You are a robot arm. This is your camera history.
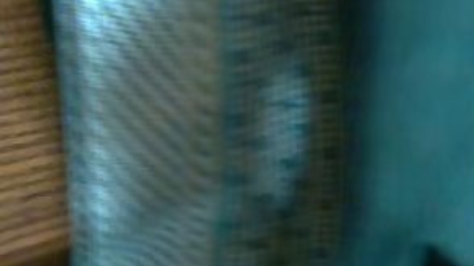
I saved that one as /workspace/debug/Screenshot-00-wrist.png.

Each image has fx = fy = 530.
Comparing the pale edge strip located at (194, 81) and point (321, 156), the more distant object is point (321, 156).
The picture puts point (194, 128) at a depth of 97mm.
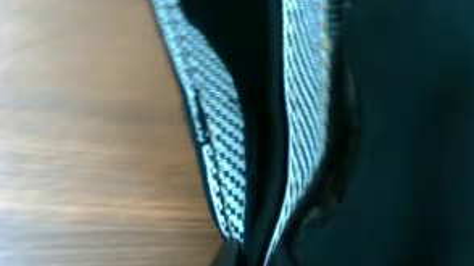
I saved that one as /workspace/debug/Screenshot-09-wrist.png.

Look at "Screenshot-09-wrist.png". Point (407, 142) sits 251mm from the camera.
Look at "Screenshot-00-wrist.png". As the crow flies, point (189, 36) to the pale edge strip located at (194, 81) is 8mm.
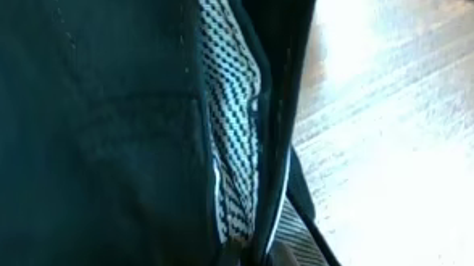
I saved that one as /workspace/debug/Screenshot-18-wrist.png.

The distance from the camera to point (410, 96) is 302mm.
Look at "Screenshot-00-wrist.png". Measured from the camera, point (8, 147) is 91mm away.
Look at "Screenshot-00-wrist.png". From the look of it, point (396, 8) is 124mm from the camera.
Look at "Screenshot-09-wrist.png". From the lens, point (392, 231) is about 262mm away.
